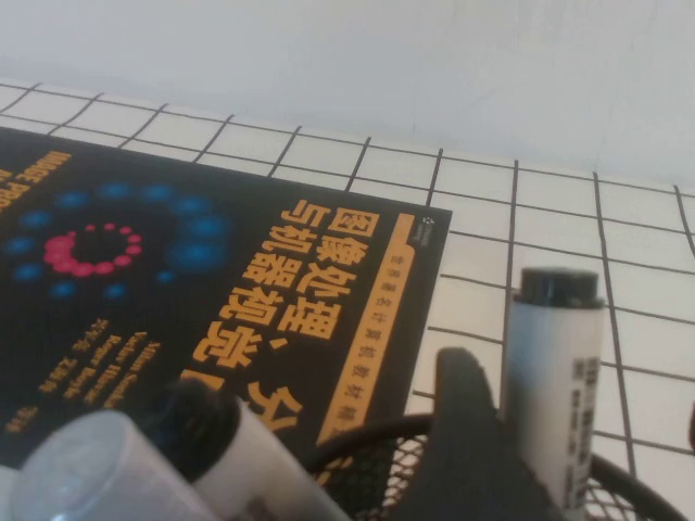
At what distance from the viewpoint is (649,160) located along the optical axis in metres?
0.410

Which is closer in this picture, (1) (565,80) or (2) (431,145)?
(1) (565,80)

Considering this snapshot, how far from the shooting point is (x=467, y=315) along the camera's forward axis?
1.025 ft

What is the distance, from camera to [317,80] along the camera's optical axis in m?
0.428

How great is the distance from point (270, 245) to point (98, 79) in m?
0.257

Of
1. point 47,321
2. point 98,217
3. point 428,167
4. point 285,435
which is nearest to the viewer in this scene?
point 285,435

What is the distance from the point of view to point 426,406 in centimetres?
26.1

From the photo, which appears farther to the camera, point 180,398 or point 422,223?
point 422,223

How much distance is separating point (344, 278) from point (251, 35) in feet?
0.720

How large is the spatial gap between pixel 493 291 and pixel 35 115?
320 millimetres

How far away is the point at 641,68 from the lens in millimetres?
378

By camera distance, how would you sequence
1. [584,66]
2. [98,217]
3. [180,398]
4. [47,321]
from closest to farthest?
[180,398] → [47,321] → [98,217] → [584,66]

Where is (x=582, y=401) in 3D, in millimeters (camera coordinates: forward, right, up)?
(109, 40, -22)

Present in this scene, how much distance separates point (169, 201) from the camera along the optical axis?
0.312 metres

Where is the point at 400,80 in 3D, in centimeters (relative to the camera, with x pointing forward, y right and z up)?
(41.5, 3.9, 11.8)

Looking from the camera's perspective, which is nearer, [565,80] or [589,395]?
[589,395]

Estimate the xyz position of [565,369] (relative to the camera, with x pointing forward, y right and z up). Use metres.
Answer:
(0.108, 0.037, -0.017)

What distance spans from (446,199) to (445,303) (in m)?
0.096

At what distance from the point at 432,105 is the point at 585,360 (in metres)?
0.335

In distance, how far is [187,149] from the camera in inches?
16.27

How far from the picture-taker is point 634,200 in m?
0.403

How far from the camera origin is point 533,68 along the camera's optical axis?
39.2 centimetres

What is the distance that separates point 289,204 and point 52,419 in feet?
0.478
